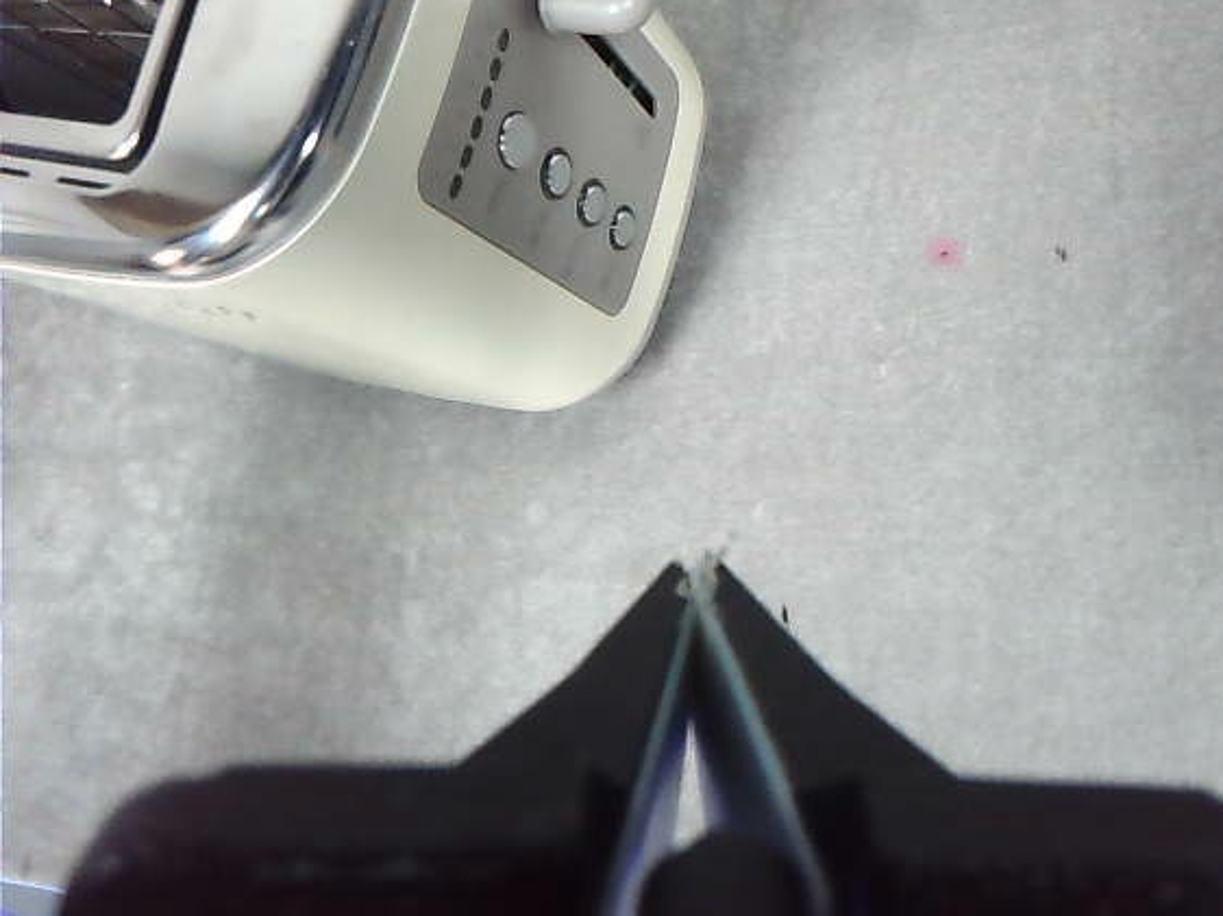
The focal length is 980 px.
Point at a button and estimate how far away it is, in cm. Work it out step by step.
Position in the image: (516, 142)
Opposite edges: (519, 112), (519, 168)
Apparent span = 168 − 112 = 56 px
Real span ≈ 1.4 cm
Depth = focal length × real span / apparent span = 980 × 1.4 / 56 = 24.5 cm
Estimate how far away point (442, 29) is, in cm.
22.0
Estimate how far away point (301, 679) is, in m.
0.40
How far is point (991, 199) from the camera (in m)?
0.33
